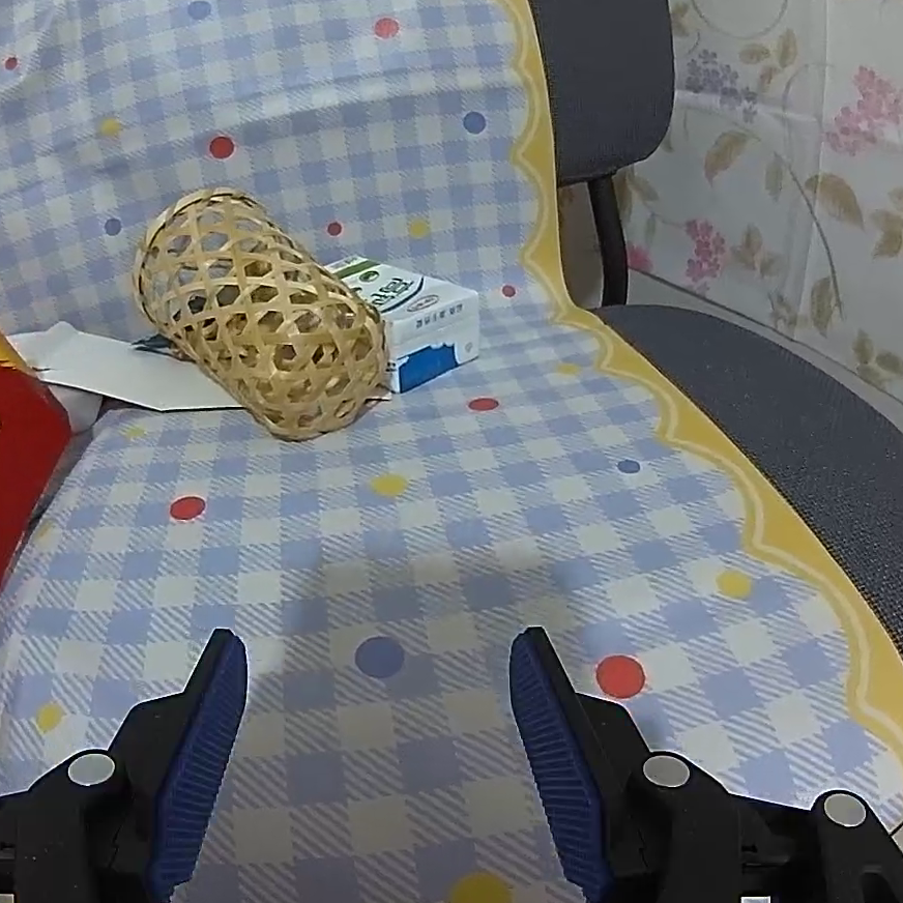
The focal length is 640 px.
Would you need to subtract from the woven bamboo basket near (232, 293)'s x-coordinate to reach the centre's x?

no

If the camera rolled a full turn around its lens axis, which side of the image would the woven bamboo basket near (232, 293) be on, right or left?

left

